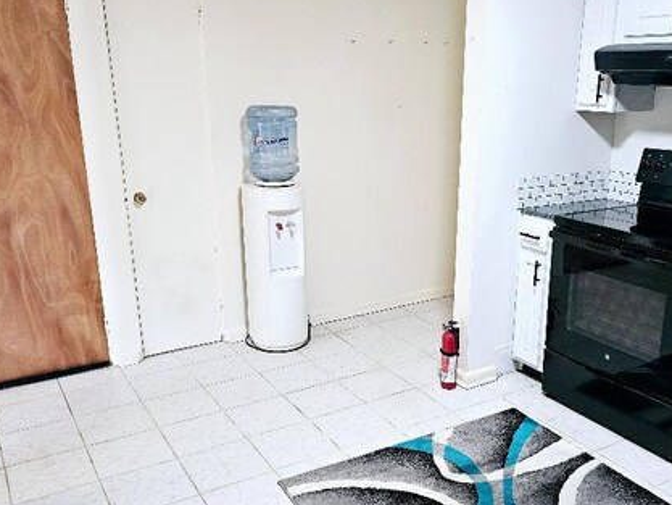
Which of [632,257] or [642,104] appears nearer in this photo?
[632,257]

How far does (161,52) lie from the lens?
3.55m

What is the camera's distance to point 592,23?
3156 millimetres

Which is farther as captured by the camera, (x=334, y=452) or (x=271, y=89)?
(x=271, y=89)

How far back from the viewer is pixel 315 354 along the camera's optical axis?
387 cm

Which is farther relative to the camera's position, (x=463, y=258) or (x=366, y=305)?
(x=366, y=305)

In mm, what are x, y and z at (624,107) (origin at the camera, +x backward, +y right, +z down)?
(-3196, 1439, -722)

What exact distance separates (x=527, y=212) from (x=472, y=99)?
24.8 inches

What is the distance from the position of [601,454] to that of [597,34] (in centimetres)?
198

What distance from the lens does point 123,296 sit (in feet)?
12.1

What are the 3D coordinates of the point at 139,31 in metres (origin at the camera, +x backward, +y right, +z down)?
(-3.48, -1.00, -1.13)

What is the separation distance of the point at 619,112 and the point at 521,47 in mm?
701

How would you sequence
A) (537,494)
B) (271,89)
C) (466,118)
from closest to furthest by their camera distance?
(537,494)
(466,118)
(271,89)

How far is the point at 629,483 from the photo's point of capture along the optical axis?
2.51 m

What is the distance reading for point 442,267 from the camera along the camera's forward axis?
4809 mm

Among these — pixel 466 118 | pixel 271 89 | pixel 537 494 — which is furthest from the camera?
pixel 271 89

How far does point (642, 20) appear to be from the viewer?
9.58ft

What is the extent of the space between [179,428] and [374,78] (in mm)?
2420

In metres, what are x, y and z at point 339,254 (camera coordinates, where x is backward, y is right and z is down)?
(-4.34, 0.03, 0.01)

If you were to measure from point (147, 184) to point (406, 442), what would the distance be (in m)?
1.97

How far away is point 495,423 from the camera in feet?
9.86

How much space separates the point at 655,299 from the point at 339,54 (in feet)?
7.74

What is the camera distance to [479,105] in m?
3.07
